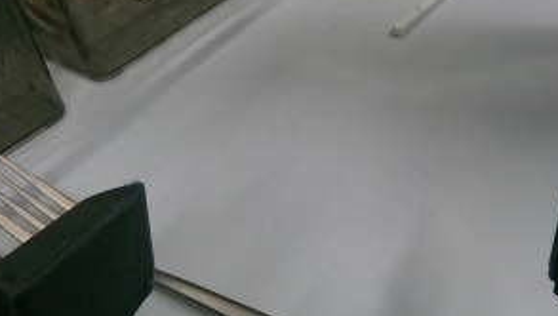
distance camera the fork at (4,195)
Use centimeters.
~18.2 centimeters
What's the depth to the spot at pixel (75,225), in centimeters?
~7.1 centimeters
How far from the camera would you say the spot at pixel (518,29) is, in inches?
~11.1 inches
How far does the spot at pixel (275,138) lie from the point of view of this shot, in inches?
~8.2 inches
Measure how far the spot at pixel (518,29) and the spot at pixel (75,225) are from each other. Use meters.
~0.312 meters
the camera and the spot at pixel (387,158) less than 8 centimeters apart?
no
